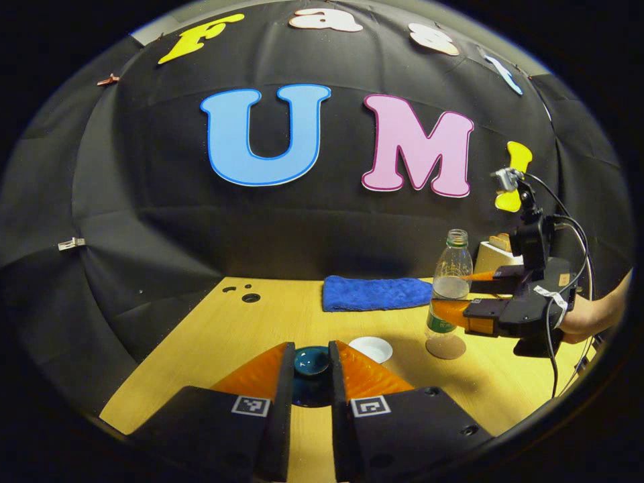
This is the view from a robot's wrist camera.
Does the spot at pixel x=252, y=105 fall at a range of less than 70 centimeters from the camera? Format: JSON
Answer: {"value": true}
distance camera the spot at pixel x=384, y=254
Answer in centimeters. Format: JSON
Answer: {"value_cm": 64}
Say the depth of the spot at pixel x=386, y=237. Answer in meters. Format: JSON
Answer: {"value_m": 0.61}
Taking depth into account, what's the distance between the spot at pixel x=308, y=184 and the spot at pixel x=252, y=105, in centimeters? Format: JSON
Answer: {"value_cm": 29}
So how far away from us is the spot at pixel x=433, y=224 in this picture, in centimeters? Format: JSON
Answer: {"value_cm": 60}
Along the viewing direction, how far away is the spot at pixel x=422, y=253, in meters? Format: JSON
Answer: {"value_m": 0.64}
